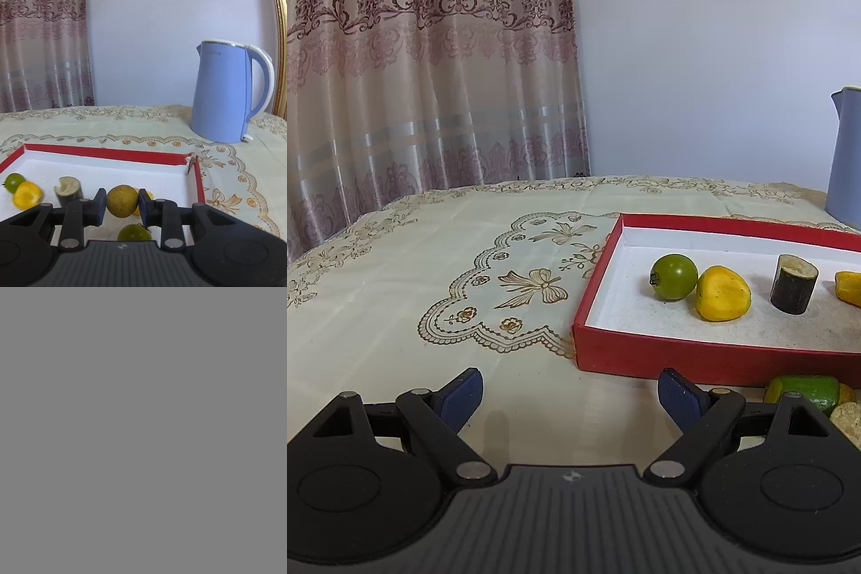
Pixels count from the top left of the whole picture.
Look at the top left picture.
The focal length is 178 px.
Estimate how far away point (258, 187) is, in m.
0.227
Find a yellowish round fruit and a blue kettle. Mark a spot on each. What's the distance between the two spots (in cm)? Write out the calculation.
Yellowish round fruit: at (122, 204), depth ~ 12.4 cm
Blue kettle: at (227, 93), depth ~ 32.3 cm
Difference in the image plane ~ 27.9 cm
Depth difference = 32.3 - 12.4 = 19.9 cm
Total distance = sqrt(difference in the image plane**2 + depth difference**2) = sqrt(27.9**2 + 19.9**2) = 34.3 cm
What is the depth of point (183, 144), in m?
0.365
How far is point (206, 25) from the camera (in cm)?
73.8
